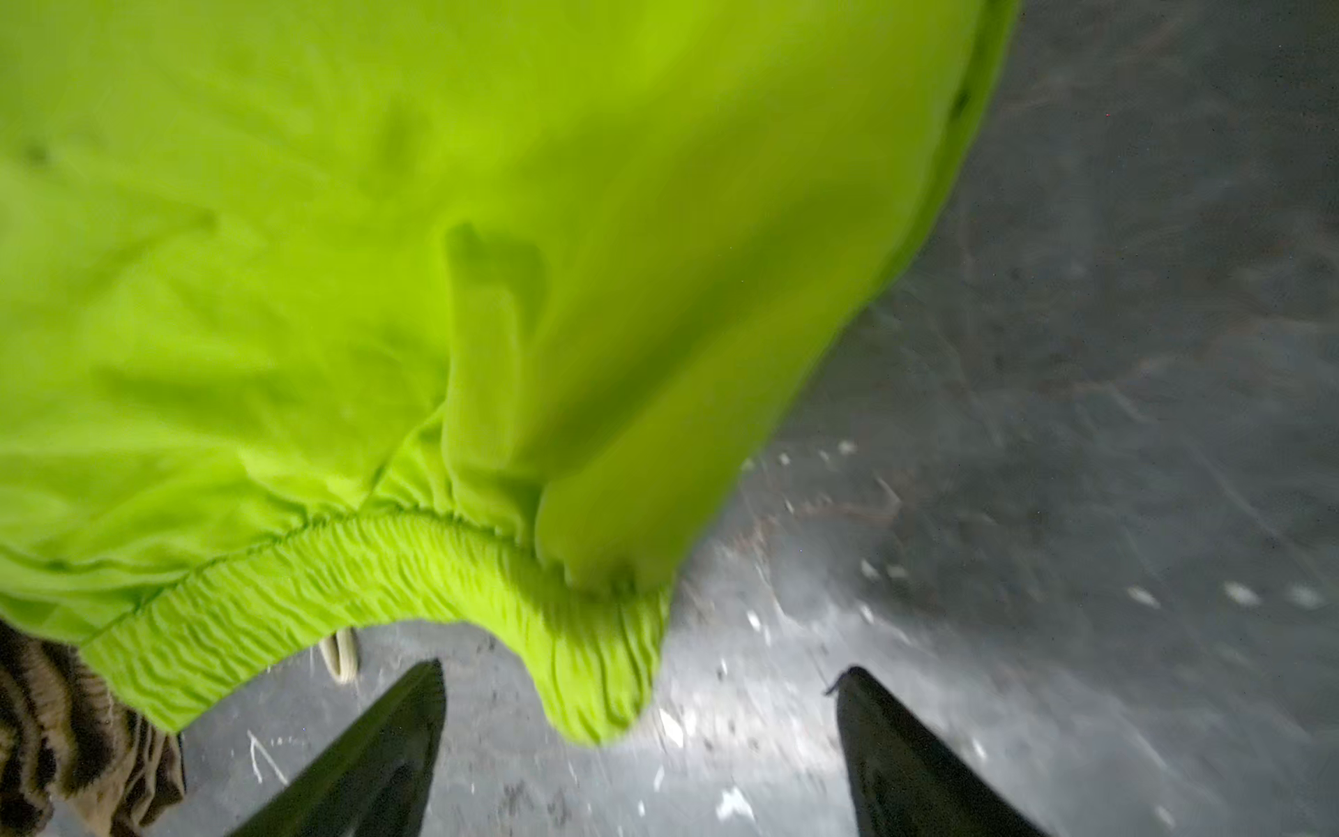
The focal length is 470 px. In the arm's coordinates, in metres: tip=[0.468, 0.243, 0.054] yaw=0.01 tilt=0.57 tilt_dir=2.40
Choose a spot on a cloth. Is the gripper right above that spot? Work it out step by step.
Cloth: pixel (95, 768)
Where the gripper would land: (669, 638)
Offset right in the picture ≈ -0.324 m
Offset up in the picture ≈ -0.140 m
Picture right, in the arm's axes = (cos(yaw), sin(yaw)) = (cos(0.01), sin(0.01)) = (1.000, 0.010)
Picture up, in the arm's axes = (-sin(yaw), cos(yaw)) = (-0.010, 1.000)
Move = offset right · picture right + offset up · picture up = -0.324 · (1.000, 0.010) + (-0.140) · (-0.010, 1.000) = (-0.323, -0.143) m
Goal = tip + move = (0.468, 0.243) + (-0.323, -0.143) = (0.145, 0.100) m
Distance to move = √((-0.323)² + (-0.143)²) = 0.353 m
Lined up (within 0.02 m)? 0.353 ≥ 0.02, so no
